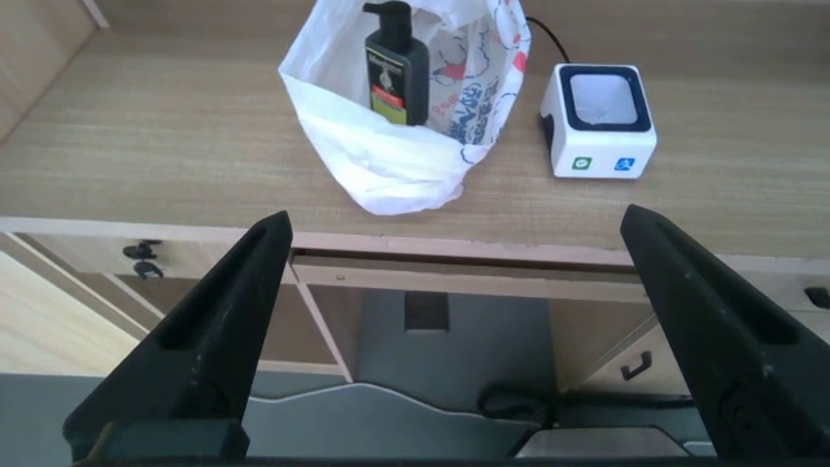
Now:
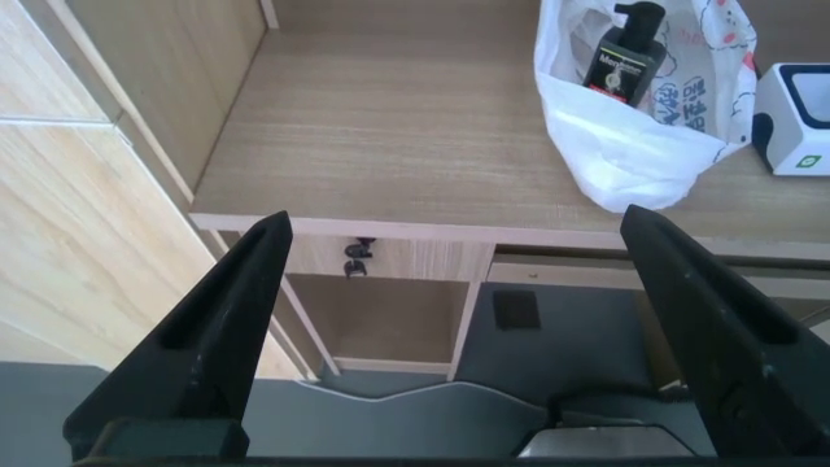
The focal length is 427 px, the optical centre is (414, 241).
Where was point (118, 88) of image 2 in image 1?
out of view
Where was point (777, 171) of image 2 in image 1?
[557, 173]
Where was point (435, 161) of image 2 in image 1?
[216, 162]
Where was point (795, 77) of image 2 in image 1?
[574, 78]
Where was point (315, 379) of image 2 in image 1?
hidden
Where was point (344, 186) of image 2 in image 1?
[116, 187]
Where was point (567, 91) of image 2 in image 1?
[307, 92]
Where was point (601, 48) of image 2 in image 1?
[367, 48]
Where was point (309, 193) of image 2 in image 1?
[77, 195]
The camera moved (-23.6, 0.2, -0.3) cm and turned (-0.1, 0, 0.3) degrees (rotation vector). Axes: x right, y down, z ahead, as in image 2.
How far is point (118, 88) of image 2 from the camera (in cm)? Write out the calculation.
Match in image 1: out of view, so can't triangulate
Estimated depth: about 32.0 cm
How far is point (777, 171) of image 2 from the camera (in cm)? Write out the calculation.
Match in image 1: (557, 173)
Lens distortion: small
Without the rotation = (557, 173) rotated by (0.1, 0, -0.3) degrees = (557, 171)
Parallax in x = 557 - 777 = -220 px
Pixels from centre = 557 - 414 = 143 px
Depth = (focal length * move right - pixels from centre * move ahead) / parallax = (427 * (-23.6) - 143 * (-0.3)) / (-220) = (-10077.2 - (-42.9)) / (-220) = -10034.3 / (-220) = 45.6 cm
